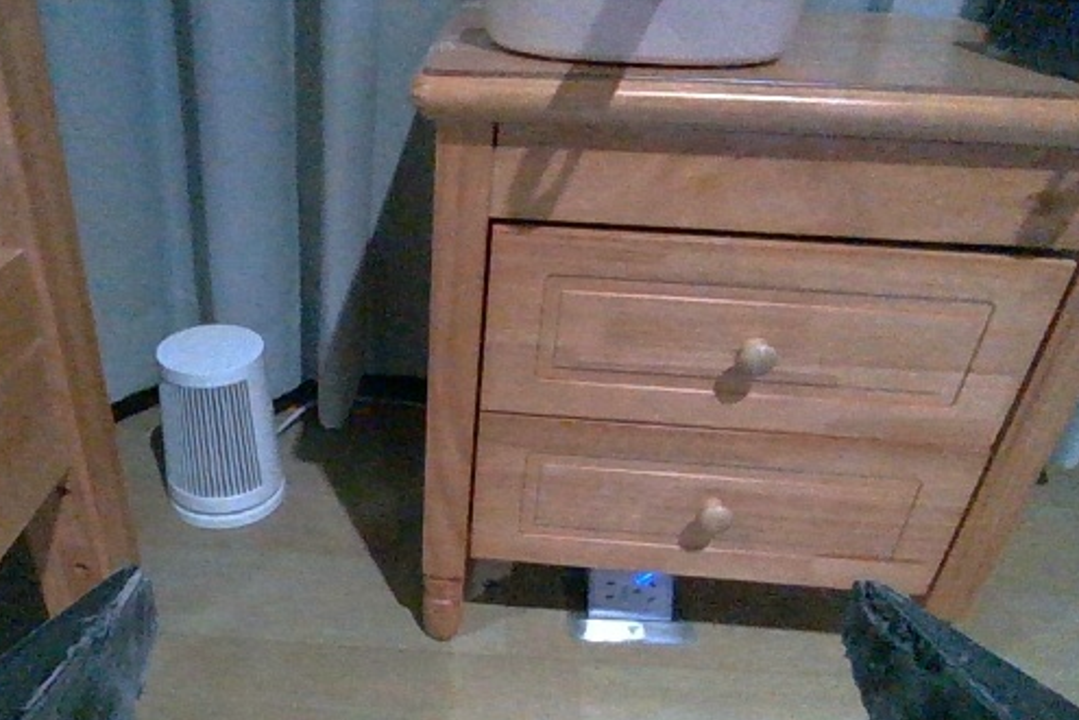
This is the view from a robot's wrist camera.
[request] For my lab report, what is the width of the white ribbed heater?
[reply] 0.117 m.
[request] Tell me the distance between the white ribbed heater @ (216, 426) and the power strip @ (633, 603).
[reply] 0.443 m.
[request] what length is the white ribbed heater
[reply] 0.217 m.
